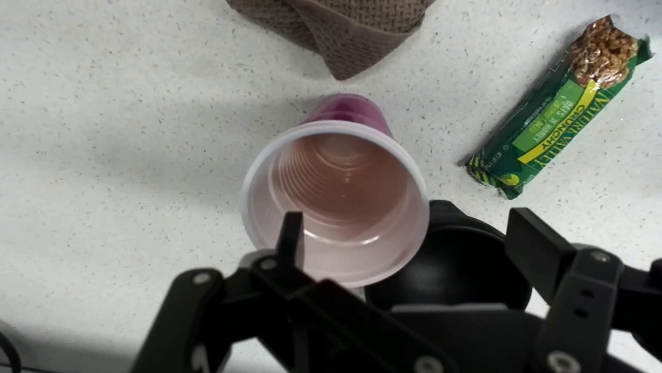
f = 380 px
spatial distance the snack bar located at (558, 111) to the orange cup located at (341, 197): 16 cm
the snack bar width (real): 4 cm
